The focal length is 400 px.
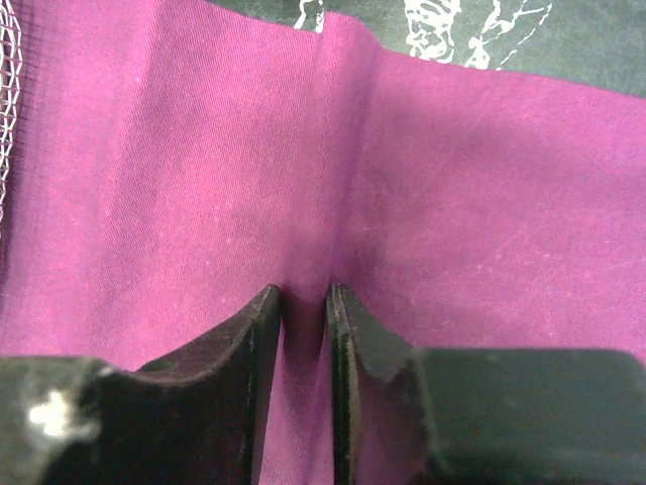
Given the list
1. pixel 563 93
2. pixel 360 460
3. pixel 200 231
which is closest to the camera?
pixel 360 460

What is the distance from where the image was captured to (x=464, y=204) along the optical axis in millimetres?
137

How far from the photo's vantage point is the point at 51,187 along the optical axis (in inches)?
6.38

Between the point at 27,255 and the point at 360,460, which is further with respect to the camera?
the point at 27,255

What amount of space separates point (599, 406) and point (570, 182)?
4.76 inches

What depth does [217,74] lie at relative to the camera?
0.142 metres

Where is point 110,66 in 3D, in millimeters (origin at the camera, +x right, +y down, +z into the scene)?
(-81, -68, 149)

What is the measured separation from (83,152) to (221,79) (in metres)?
0.065

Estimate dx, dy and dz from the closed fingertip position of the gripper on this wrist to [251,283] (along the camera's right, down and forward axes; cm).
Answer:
(-2.0, -0.2, 0.4)

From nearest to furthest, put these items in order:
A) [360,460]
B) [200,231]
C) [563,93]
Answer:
[360,460] → [563,93] → [200,231]

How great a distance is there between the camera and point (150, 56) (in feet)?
0.468

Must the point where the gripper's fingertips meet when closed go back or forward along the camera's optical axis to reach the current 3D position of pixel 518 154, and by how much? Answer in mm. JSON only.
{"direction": "back", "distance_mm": 18}

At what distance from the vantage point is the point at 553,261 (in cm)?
13.5

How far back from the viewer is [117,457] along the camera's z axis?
36mm

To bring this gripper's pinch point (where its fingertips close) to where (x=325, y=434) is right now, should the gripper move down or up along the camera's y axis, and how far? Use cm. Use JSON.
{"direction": "down", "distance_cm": 5.6}

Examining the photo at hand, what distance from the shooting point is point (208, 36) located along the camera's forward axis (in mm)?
141

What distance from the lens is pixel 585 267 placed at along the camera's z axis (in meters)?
0.134

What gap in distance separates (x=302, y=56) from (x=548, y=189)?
0.313 ft

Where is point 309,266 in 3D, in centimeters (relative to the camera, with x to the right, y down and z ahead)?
(-0.5, 0.7, 13.9)

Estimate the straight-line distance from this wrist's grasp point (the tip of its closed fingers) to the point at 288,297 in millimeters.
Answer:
7

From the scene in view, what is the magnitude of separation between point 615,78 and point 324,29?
97 millimetres

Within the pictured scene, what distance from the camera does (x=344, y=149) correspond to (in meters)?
0.134

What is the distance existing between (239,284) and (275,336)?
0.030 m

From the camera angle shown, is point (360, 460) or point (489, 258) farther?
point (489, 258)

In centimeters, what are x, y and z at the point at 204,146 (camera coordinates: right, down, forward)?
(-4.4, -3.7, 14.7)

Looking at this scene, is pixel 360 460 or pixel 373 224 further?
pixel 373 224

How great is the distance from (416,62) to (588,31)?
0.055 m
